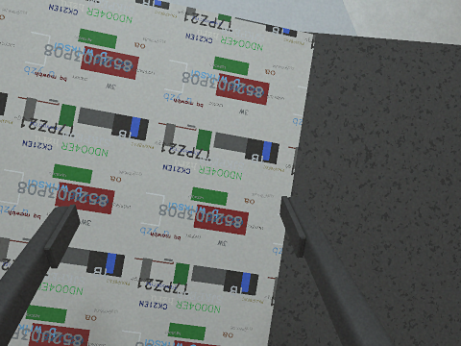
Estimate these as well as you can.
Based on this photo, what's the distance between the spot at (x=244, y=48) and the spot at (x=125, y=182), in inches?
Somewhere around 4in.
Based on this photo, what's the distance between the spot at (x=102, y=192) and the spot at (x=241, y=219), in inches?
Somewhere around 3in.
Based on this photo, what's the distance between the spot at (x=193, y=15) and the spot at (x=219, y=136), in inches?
Somewhere around 3in.
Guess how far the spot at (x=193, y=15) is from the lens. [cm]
18cm from the camera.
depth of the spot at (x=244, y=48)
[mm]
181mm, roughly.
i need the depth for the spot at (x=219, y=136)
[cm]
Roughly 18cm from the viewpoint.
